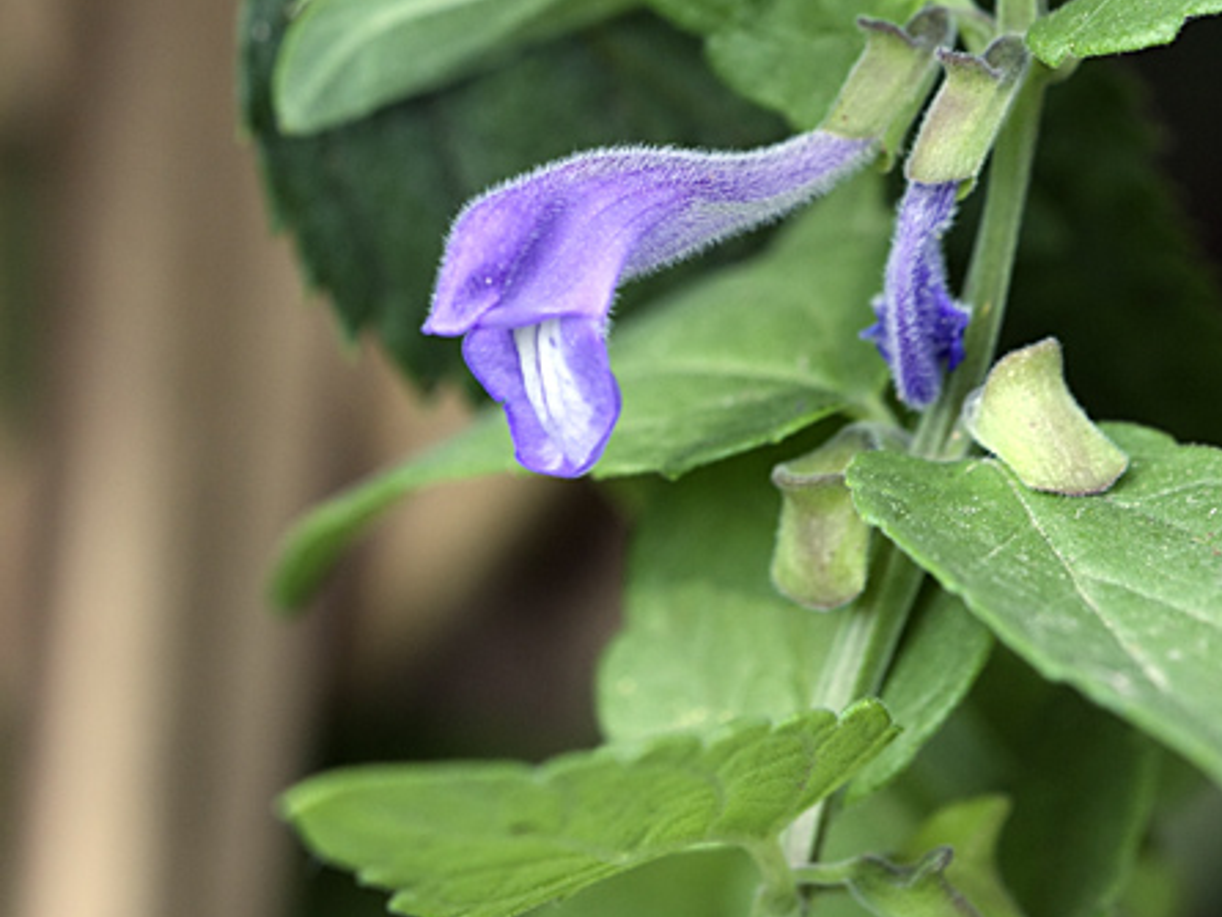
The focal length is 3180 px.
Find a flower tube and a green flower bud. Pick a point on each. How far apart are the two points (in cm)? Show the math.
Flower tube: pixel (583, 256), depth ≈ 13.3 cm
Green flower bud: pixel (932, 915), depth ≈ 13.8 cm
Offset across the image ≈ 3.2 cm
Depth offset = 13.8 - 13.3 = 0.5 cm
Distance = sqrt(offset across the image^2 + depth offset^2) = sqrt(3.2^2 + 0.5^2) = 3.2 cm
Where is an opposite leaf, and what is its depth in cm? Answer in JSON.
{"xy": [569, 811], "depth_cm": 11.6}
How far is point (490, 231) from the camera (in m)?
0.13
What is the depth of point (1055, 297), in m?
0.18
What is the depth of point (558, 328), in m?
0.13
